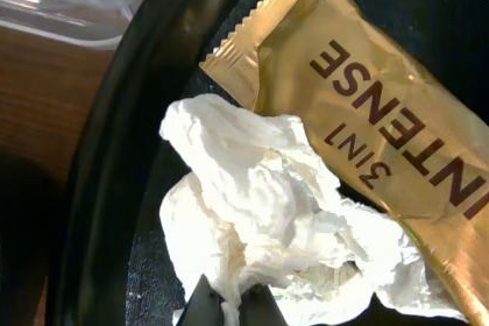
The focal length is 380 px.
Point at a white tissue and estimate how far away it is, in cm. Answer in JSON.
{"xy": [262, 225], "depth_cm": 8.3}
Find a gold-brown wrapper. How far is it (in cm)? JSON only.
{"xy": [306, 63], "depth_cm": 9.9}
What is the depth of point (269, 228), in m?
0.083
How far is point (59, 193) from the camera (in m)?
0.118
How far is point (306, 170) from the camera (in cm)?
8.9
